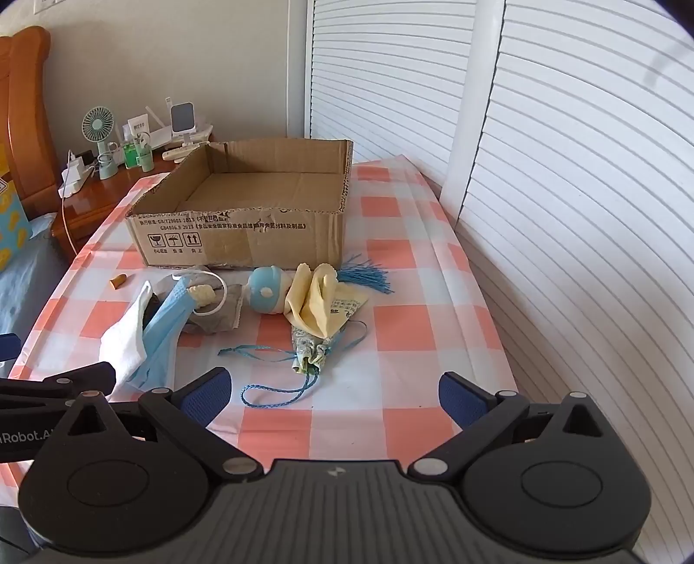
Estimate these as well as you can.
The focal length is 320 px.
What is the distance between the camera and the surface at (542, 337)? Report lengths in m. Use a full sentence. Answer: The surface at (542, 337) sits 0.387 meters from the camera.
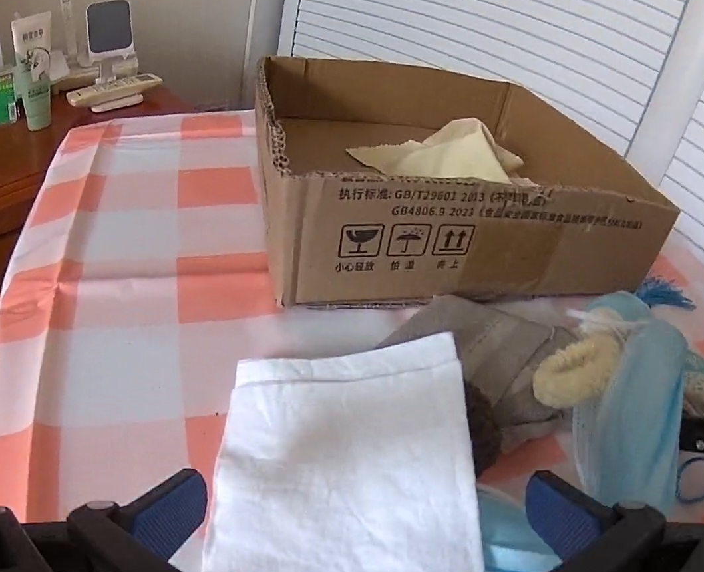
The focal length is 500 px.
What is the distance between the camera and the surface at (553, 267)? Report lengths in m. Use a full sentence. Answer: The surface at (553, 267) sits 0.279 meters from the camera.
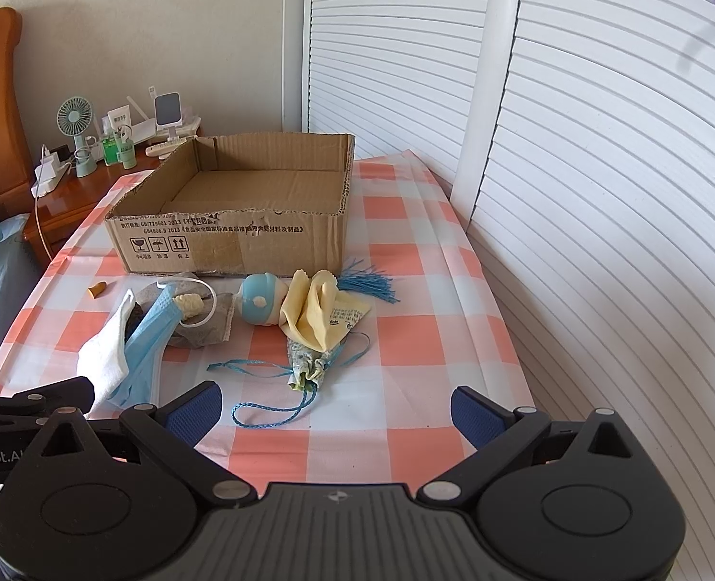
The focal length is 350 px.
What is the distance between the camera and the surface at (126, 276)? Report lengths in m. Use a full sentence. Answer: The surface at (126, 276) sits 0.352 meters from the camera.
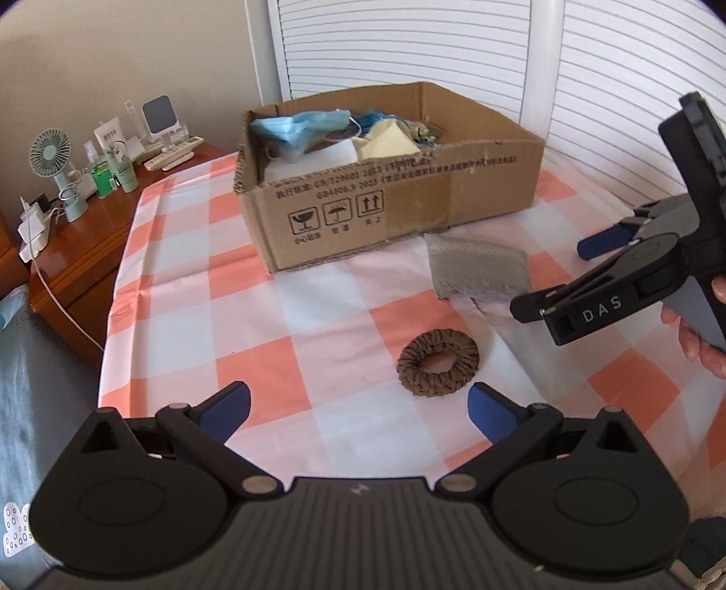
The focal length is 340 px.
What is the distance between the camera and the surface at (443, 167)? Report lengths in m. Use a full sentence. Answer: The surface at (443, 167) sits 0.229 meters from the camera.
